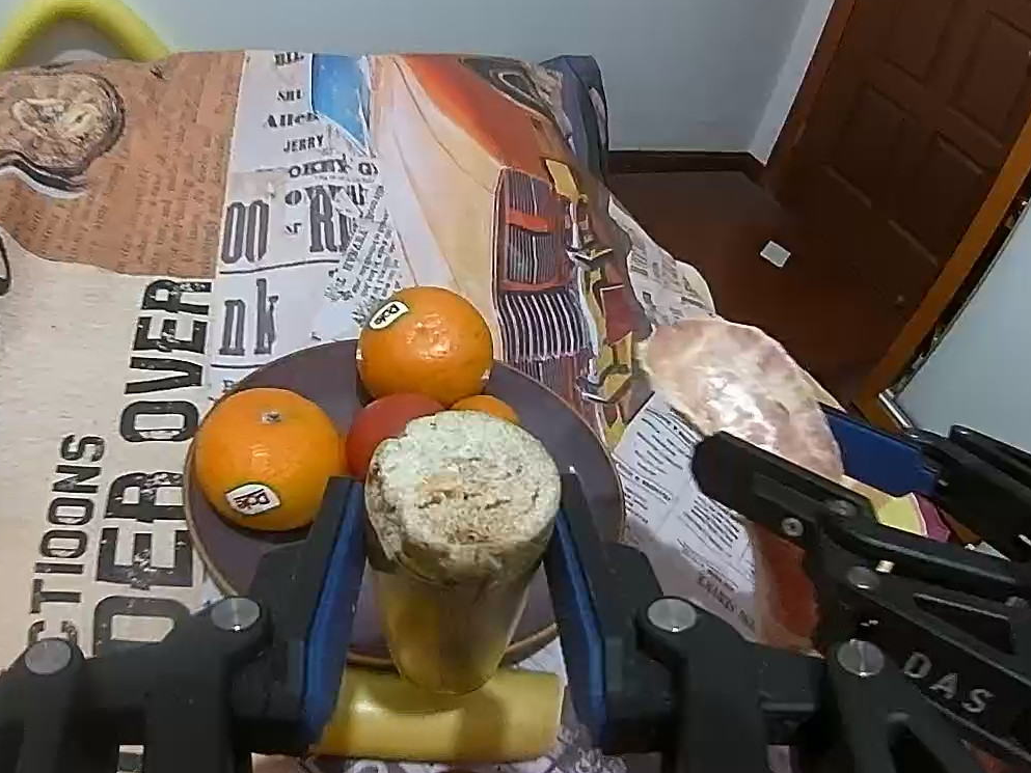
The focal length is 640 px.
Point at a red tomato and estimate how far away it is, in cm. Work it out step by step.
Location: (365, 422)
Endpoints: (345, 457), (420, 394)
Size in pixels = √((420 - 345)² + (457 - 394)²) = 98 px
Real size ≈ 4.2 cm
Depth = focal length · real size / size in pixels = 640 · 4.2 / 98 = 27.4 cm
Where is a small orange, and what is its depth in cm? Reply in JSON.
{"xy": [268, 456], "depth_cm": 23.4}
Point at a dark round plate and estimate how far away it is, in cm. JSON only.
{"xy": [320, 370], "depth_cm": 32.7}
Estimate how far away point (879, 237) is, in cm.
170.1
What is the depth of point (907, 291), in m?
1.642
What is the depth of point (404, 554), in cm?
10.7
